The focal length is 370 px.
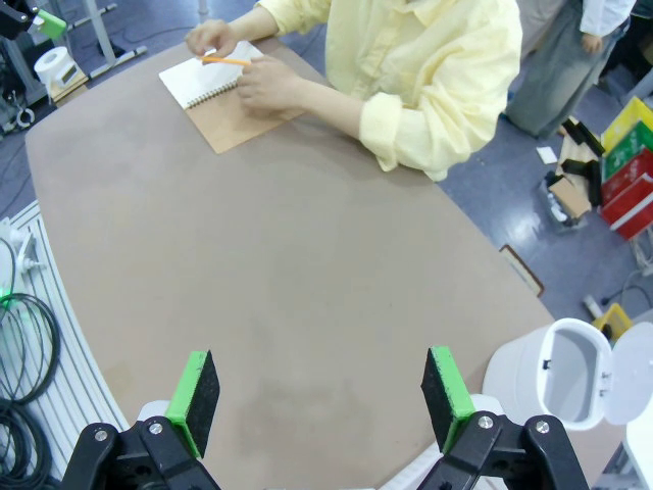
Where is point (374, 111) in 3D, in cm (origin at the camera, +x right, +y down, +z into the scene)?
(7.6, -22.3, 54.4)

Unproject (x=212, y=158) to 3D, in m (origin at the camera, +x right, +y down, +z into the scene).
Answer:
(-0.187, -0.160, 0.580)

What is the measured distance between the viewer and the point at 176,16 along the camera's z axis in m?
2.20

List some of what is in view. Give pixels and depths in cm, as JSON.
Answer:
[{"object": "spiral notebook", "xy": [219, 91], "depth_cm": 64.2}, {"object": "white bin", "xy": [556, 373], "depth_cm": 44.3}]

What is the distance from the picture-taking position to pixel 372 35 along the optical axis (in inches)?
24.19

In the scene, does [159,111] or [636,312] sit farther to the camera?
[636,312]

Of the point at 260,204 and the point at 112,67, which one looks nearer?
the point at 260,204

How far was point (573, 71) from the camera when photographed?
4.694 feet

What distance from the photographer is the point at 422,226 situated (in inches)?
22.16

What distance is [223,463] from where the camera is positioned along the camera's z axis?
0.40 m

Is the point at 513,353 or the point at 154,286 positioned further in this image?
the point at 154,286

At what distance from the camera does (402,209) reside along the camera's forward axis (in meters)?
0.57

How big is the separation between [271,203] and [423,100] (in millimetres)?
290

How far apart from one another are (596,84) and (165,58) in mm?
3512

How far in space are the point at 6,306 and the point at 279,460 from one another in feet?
2.05

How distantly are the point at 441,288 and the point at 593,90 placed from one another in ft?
10.61

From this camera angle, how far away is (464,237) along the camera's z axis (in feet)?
1.85

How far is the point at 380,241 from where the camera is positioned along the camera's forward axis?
545 millimetres
